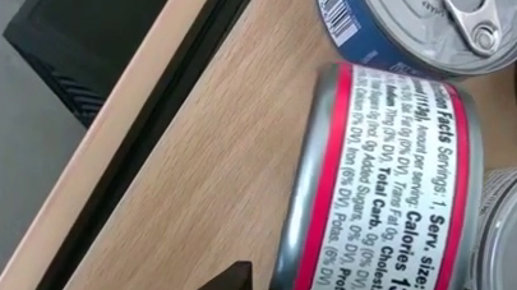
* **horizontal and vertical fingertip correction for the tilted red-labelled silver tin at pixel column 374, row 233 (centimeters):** 0.5 to the right; 2.7 up
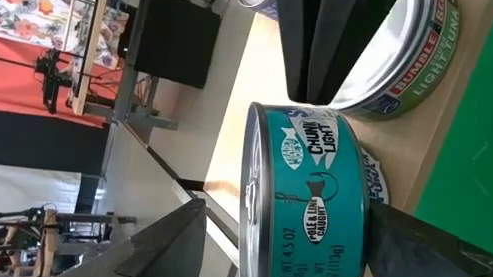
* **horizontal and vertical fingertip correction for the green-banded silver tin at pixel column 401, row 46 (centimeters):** 5.2 to the right; 5.2 up
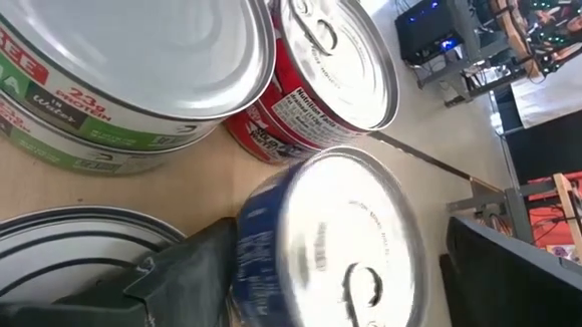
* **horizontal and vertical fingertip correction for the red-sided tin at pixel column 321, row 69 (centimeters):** 1.0 to the left; 5.0 up
